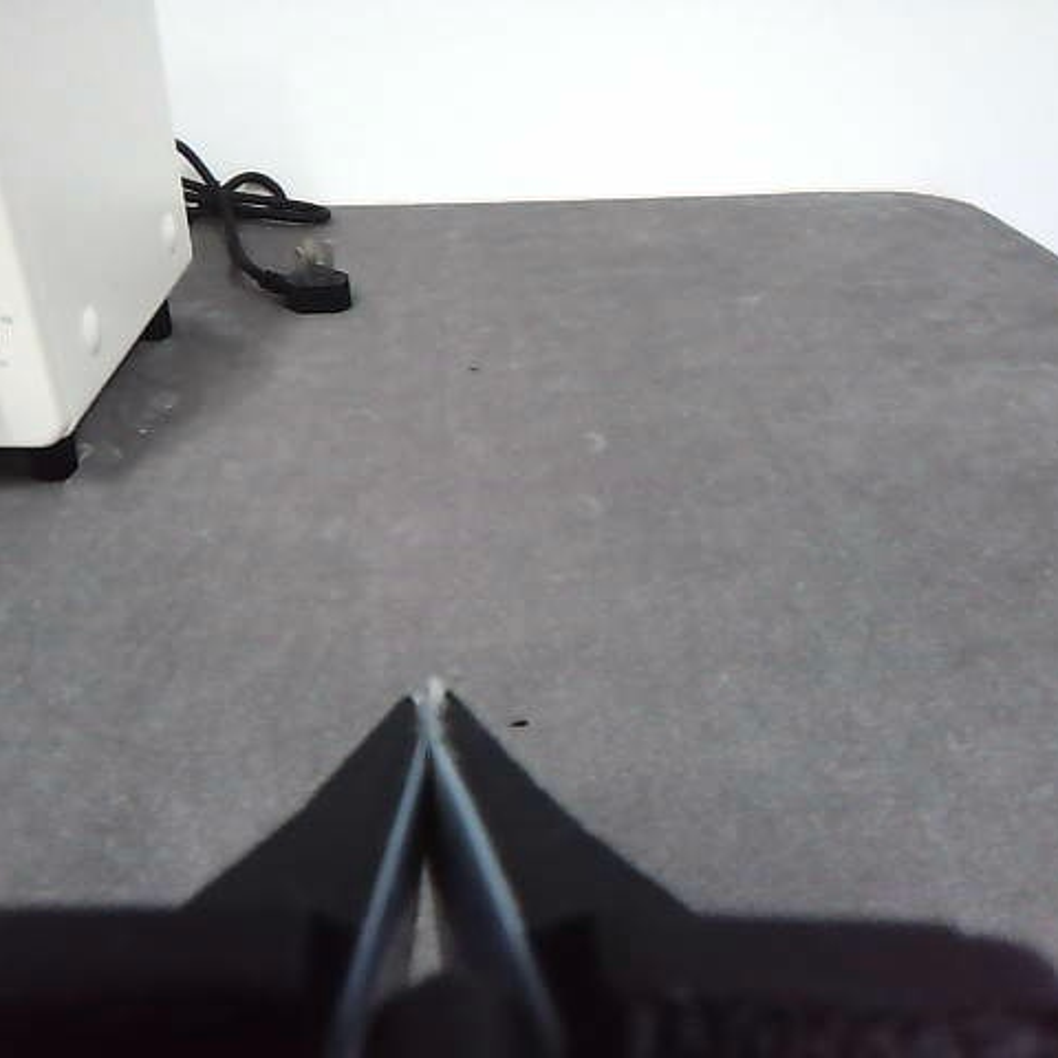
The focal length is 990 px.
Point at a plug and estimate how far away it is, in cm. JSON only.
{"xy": [318, 287], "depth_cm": 55.0}
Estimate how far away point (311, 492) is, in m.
0.396
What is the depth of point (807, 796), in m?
0.267
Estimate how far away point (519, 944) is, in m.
0.076
